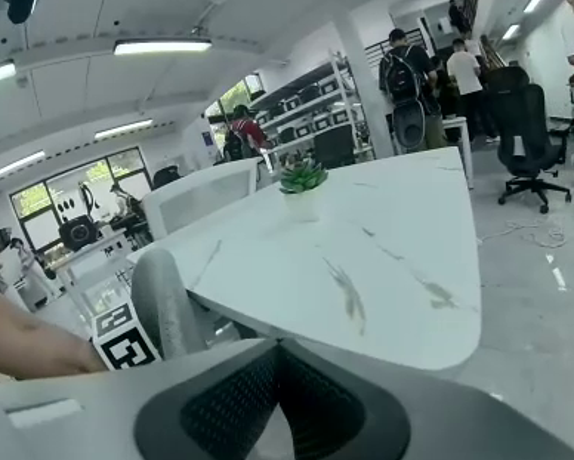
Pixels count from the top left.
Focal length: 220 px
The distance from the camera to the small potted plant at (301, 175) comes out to 30.1 cm.
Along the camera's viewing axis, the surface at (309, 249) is 23.6 cm out.
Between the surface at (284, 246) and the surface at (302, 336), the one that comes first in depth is the surface at (302, 336).
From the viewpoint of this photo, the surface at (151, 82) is 309.1 cm away.
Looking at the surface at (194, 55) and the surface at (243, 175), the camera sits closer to the surface at (243, 175).
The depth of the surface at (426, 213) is 22.0 cm.
